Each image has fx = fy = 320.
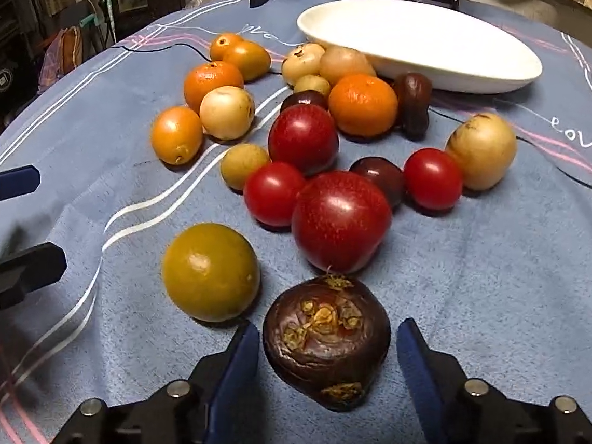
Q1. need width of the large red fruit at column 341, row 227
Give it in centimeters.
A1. 3.8 cm

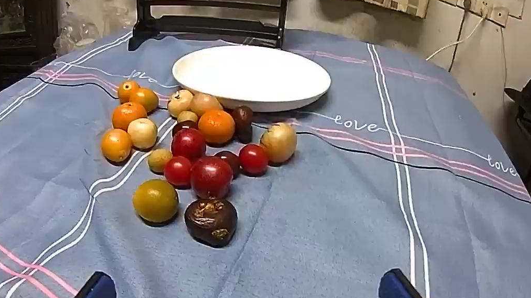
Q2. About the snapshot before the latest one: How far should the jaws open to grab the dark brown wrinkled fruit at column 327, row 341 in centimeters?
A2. 4.3 cm

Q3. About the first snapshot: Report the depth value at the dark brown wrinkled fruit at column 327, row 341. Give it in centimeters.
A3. 9.9 cm

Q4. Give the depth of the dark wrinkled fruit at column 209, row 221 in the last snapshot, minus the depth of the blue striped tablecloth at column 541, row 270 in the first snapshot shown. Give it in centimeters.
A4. 12.6 cm

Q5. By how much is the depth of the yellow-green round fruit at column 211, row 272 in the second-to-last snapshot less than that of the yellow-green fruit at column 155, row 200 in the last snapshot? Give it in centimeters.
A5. 16.1 cm

